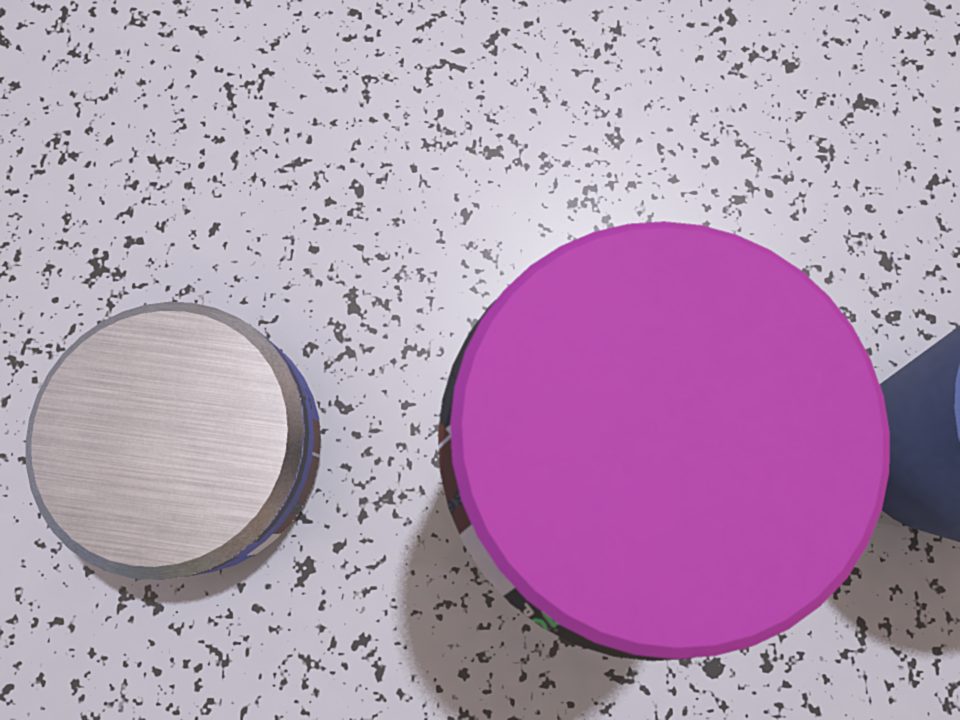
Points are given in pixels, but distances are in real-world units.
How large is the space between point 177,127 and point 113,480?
0.14 meters

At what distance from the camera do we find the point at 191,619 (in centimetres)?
27.0

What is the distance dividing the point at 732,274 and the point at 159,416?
7.04 inches

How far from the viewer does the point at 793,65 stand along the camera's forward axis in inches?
12.07

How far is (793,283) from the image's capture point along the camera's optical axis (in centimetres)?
14.0

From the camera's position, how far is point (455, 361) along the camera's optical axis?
0.16 m

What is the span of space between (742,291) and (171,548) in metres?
0.18

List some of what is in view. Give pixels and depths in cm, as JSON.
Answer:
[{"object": "can", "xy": [171, 442], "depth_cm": 24.6}]

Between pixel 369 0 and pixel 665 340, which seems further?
pixel 369 0

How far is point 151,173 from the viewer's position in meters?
0.30

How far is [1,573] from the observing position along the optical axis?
10.76 inches

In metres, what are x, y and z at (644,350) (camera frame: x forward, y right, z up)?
(0.138, 0.028, 0.002)

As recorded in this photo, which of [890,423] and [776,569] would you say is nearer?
[776,569]

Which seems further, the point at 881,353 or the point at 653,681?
the point at 881,353

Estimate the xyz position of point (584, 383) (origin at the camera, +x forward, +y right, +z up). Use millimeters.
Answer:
(137, 17, -4)

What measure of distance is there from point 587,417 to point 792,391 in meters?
0.03

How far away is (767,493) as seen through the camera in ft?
0.44

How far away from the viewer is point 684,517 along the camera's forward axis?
13.3cm
